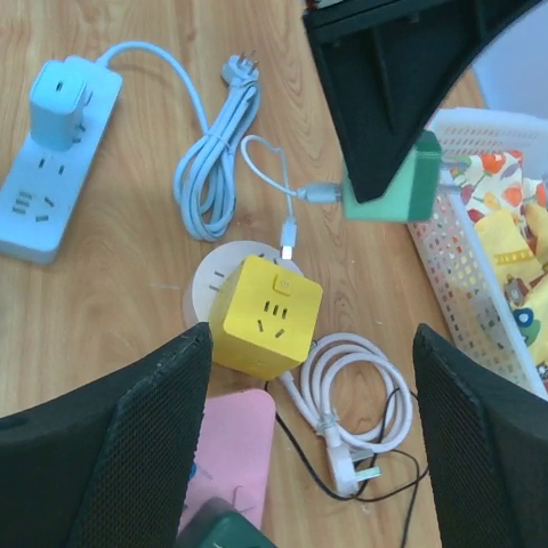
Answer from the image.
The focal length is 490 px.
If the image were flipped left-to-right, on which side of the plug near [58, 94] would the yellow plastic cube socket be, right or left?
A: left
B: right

A

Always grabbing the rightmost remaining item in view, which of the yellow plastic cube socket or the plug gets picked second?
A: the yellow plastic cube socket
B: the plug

B

